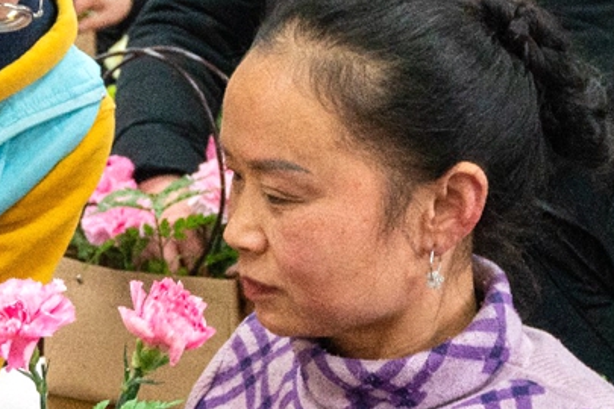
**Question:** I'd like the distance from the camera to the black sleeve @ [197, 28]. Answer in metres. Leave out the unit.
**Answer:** 2.76

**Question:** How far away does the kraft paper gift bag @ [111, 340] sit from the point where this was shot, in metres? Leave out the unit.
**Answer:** 2.48

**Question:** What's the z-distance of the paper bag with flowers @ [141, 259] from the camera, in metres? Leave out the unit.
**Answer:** 2.46

